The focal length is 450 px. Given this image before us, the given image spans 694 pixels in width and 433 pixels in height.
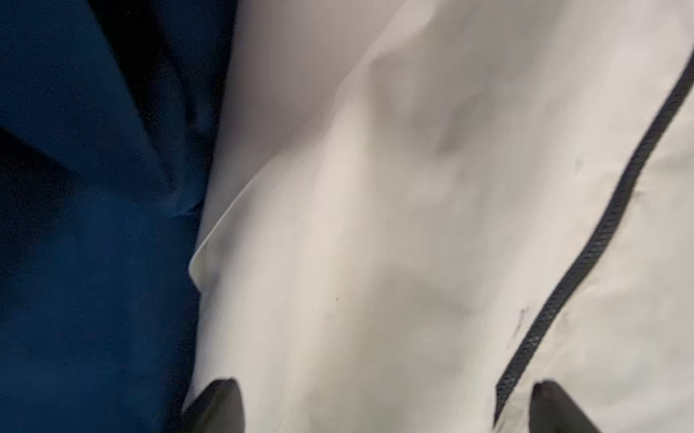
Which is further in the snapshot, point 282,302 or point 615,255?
point 615,255

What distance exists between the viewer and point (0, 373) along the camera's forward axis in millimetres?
115

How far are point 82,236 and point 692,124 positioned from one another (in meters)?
0.229

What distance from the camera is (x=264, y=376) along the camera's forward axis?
0.578ft

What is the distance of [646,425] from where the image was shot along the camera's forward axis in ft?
0.794

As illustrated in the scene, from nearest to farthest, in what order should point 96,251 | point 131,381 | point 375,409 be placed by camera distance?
point 96,251 → point 131,381 → point 375,409

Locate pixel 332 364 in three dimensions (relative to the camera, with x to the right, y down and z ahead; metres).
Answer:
(-0.005, 0.057, 0.201)

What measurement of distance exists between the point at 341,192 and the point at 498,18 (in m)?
0.079

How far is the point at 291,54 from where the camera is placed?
12.6cm

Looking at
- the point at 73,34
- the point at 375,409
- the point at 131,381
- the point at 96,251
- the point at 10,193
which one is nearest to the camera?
the point at 73,34

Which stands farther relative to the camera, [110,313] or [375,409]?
[375,409]

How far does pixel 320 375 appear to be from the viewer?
0.673ft

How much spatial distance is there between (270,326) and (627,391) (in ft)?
0.610

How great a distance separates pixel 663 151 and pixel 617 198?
0.089 feet

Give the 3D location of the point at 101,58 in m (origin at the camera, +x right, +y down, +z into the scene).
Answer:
(-0.047, -0.029, 0.087)

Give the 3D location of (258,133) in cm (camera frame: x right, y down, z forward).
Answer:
(-2.5, -2.4, 13.3)

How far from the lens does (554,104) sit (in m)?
0.139

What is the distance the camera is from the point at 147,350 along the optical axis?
6.23 inches

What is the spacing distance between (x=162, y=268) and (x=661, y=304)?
0.721 ft

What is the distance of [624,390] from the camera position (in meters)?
0.229

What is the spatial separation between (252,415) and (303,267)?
0.052 meters

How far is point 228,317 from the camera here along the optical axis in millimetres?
152

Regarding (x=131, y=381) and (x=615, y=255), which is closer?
(x=131, y=381)
